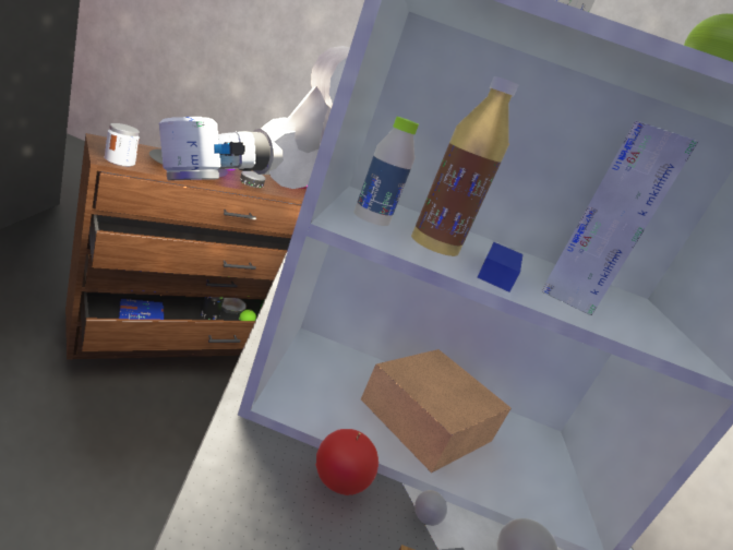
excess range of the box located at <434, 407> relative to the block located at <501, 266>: 5 inches.
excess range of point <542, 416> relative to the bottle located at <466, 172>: 12 inches.
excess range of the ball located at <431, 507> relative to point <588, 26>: 5 inches.
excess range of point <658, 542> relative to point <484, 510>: 15 inches.
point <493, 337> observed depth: 33 inches.
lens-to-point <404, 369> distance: 29 inches.
